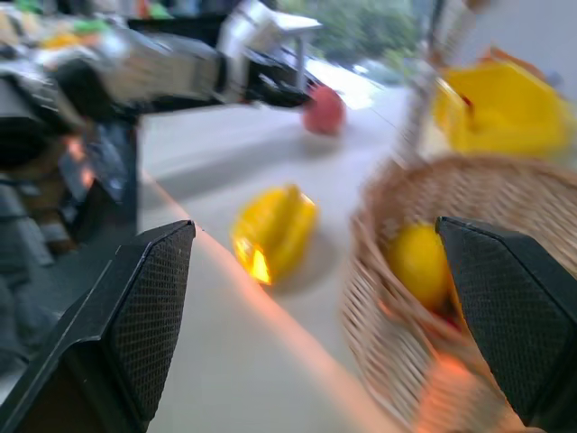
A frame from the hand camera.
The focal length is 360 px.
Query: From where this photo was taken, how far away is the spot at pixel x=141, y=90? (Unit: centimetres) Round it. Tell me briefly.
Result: Roughly 35 centimetres from the viewpoint.
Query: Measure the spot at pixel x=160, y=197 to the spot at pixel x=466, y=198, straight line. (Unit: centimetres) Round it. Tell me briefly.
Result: I get 32 centimetres.
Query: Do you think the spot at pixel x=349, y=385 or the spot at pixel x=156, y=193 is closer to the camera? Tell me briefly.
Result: It's the spot at pixel x=349, y=385.
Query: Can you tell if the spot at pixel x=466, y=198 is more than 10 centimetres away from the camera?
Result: yes
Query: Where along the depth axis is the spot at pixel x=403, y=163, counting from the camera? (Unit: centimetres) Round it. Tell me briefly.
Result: Approximately 27 centimetres.
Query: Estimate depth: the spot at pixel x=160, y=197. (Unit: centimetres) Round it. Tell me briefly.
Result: Close to 42 centimetres.
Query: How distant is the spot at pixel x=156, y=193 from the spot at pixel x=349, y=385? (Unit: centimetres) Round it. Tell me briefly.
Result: Straight line: 31 centimetres.
